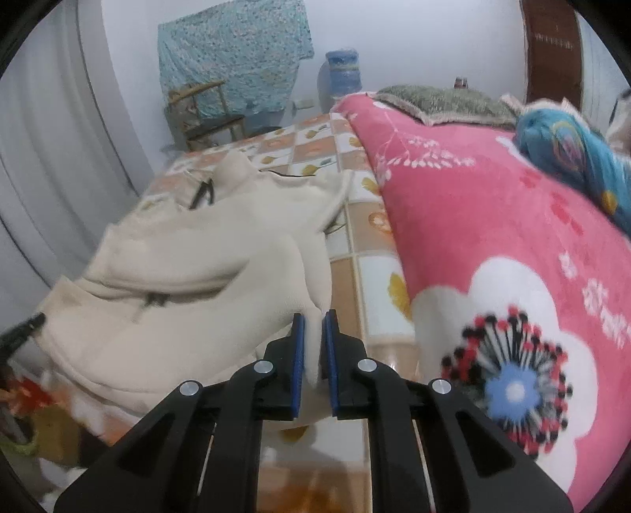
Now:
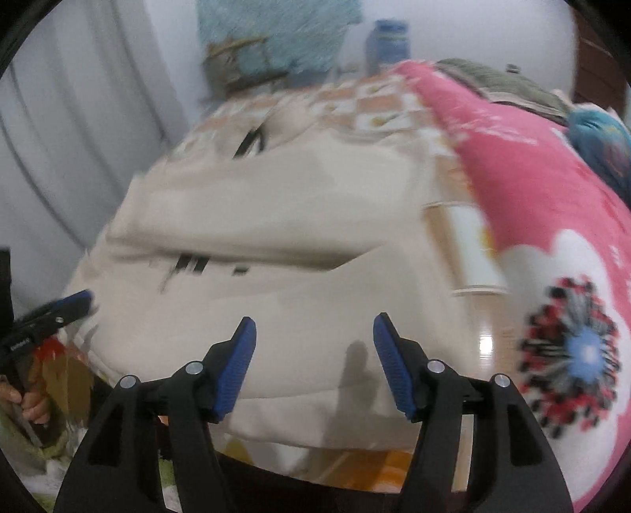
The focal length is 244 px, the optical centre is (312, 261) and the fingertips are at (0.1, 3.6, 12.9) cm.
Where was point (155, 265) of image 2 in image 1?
[128, 303]
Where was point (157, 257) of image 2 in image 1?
[129, 297]
